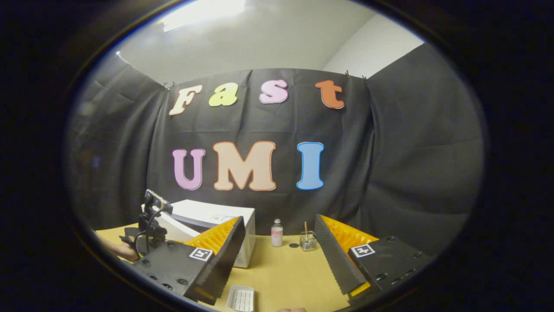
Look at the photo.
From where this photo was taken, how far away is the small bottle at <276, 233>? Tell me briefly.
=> It's roughly 608 mm from the lens.
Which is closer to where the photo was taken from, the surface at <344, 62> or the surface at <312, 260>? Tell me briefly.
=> The surface at <312, 260> is the nearer one.
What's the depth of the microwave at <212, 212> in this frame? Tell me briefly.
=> Somewhere near 510 mm.
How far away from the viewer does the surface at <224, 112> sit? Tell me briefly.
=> The camera is 802 mm from the surface at <224, 112>.
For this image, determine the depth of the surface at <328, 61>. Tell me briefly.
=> Somewhere near 1642 mm.
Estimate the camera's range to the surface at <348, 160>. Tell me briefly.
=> Its depth is about 754 mm.
